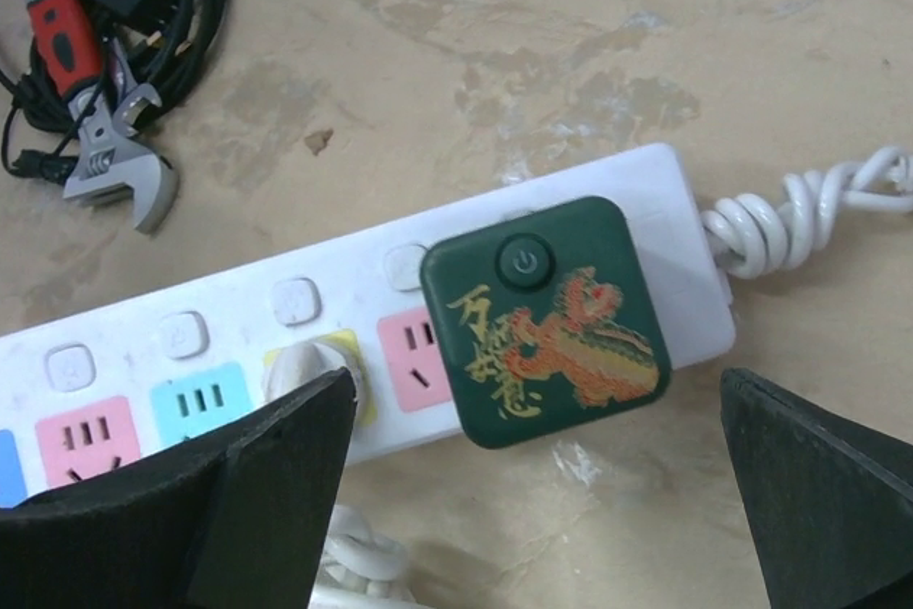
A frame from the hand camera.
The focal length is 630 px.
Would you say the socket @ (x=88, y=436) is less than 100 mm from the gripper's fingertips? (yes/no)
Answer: no
